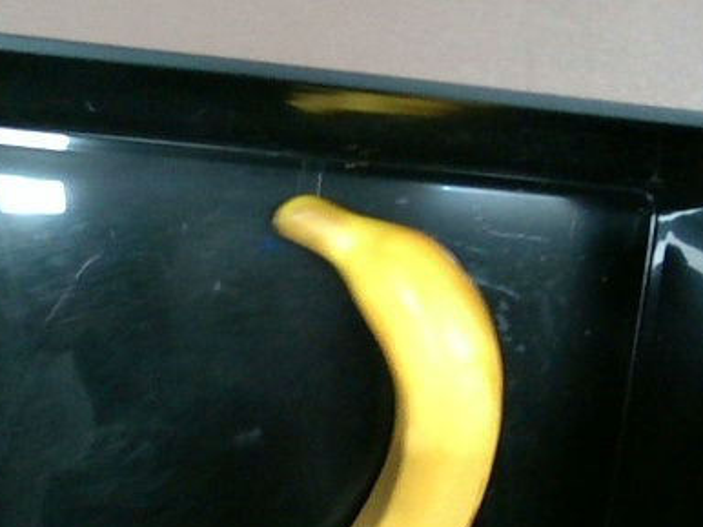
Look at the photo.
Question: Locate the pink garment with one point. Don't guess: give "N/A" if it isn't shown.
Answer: N/A

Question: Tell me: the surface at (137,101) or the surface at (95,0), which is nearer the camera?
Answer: The surface at (137,101).

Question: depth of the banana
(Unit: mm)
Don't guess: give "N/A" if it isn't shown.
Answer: 234 mm.

